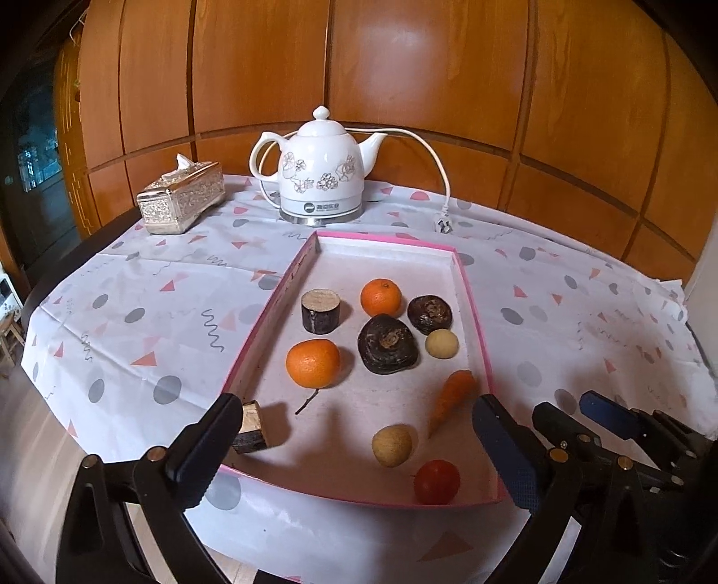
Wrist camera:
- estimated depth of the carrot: 19.2 cm.
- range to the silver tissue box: 37.8 cm.
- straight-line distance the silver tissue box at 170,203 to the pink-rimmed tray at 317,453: 46.7 cm.
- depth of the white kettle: 37.1 cm.
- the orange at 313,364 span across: 3.9 cm.
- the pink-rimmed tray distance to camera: 16.7 cm.
